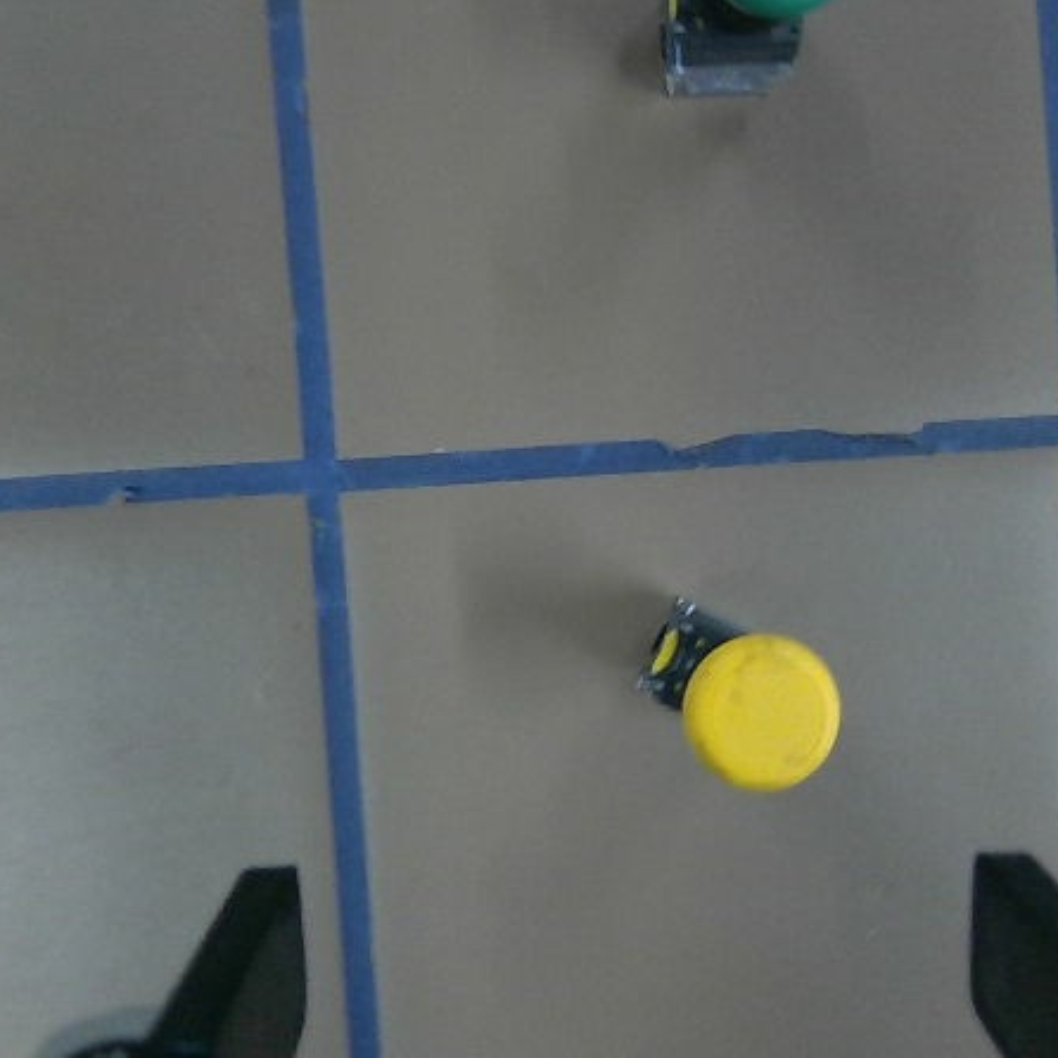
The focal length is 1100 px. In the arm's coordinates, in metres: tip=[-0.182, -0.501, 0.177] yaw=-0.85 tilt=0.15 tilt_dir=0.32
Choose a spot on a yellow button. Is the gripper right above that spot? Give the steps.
Yellow button: at (762, 696)
Spot straight below the gripper: (554, 694)
Gap right in the image ≈ 0.046 m
Gap up in the image ≈ 0.010 m
Image right, in the arm's axes = (cos(yaw), sin(yaw)) = (cos(-0.85), sin(-0.85)) = (0.660, -0.751)
Image up, in the arm's axes = (-sin(yaw), cos(yaw)) = (0.751, 0.660)
Move = gap right * image right + gap up * image up = 0.046 * (0.660, -0.751) + 0.010 * (0.751, 0.660) = (0.038, -0.028) m
Target = tip + move = (-0.182, -0.501) + (0.038, -0.028) = (-0.144, -0.529) m
Length of the move = sqrt(0.038^2 + (-0.028)^2) = 0.047 m
Lined up (within 0.02 m)? 0.047 >= 0.02, so no
